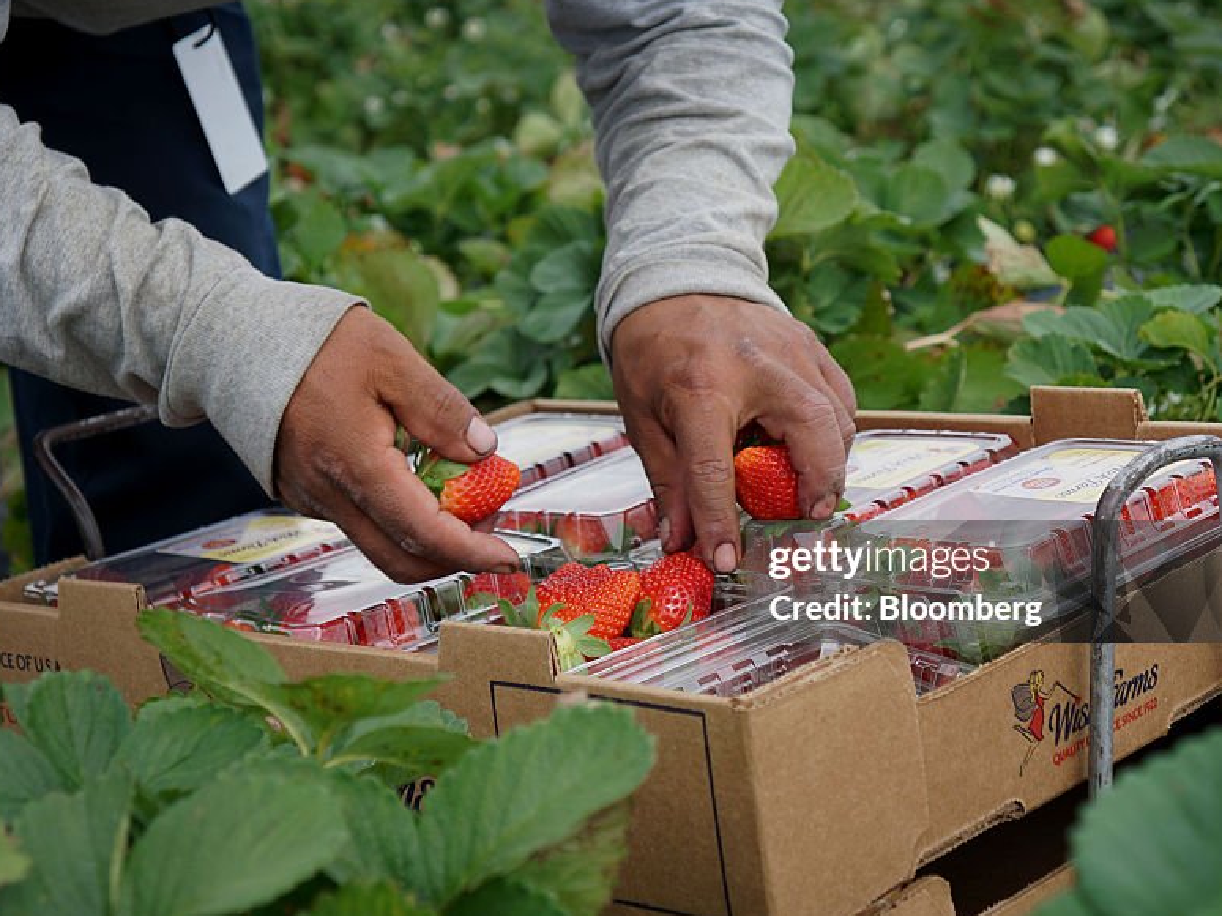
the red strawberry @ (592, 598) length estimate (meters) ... 0.041
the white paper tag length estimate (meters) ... 0.092
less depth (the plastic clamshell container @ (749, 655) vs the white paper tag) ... plastic clamshell container
